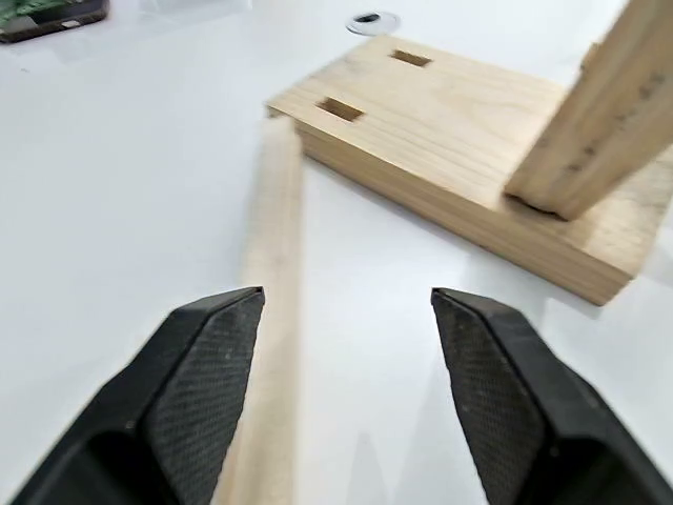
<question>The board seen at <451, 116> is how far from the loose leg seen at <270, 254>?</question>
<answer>roughly 14.8 cm</answer>
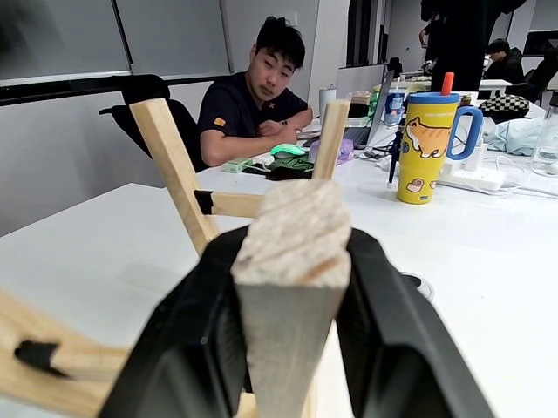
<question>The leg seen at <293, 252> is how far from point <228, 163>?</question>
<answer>roughly 80.4 cm</answer>
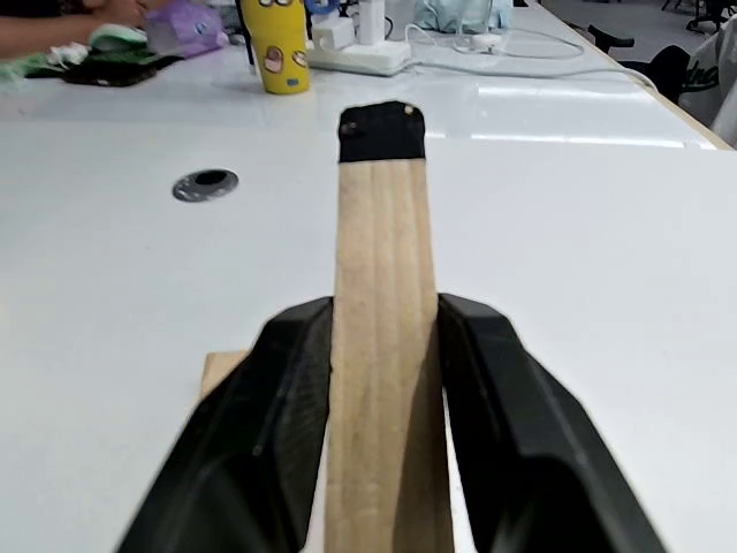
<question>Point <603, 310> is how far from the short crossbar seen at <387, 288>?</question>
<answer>roughly 18.8 cm</answer>
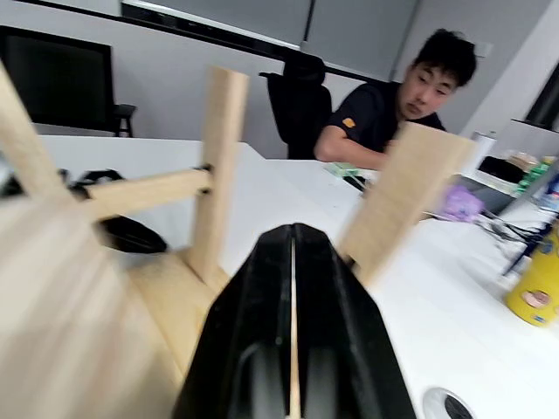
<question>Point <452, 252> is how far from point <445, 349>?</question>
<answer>roughly 28.6 cm</answer>
